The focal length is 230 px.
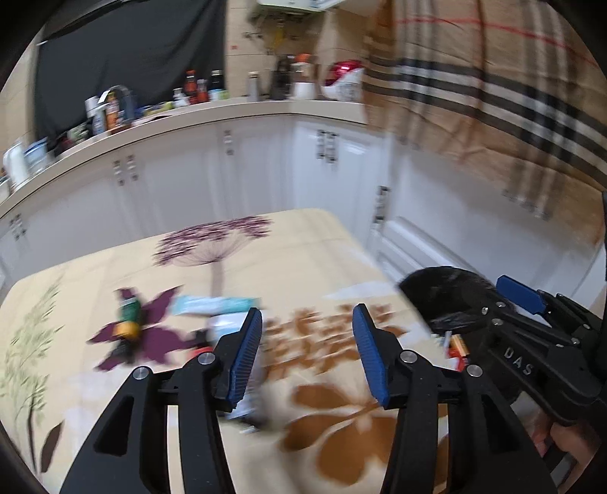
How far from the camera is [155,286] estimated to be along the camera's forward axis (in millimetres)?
228

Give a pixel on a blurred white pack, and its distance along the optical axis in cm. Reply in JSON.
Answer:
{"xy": [228, 323], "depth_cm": 17.9}

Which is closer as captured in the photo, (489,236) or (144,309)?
(144,309)

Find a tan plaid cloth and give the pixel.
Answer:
[493,95]

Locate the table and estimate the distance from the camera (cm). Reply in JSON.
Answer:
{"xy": [303, 258], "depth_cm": 26.9}

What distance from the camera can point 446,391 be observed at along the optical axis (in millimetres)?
61

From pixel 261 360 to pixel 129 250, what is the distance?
0.898 ft

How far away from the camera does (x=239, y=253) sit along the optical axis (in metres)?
0.276

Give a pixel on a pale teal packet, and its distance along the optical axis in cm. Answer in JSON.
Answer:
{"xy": [216, 303], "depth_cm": 20.2}

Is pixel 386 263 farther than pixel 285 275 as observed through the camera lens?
Yes

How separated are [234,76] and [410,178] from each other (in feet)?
4.291

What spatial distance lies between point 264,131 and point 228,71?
2.249 ft

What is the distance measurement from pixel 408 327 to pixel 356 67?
3.565ft

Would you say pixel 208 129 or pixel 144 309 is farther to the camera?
pixel 208 129

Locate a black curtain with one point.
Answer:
(125,53)

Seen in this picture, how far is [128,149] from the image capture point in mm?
664

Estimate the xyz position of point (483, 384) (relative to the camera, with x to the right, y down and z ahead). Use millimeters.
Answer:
(63, 46, 55)

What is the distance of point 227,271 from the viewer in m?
0.251

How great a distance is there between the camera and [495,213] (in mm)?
344

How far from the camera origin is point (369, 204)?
0.698 meters

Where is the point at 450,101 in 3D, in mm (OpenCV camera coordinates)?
(265, -283, 297)

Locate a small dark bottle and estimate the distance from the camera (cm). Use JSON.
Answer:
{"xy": [128, 323], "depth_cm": 16.2}

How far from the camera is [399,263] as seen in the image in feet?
2.136
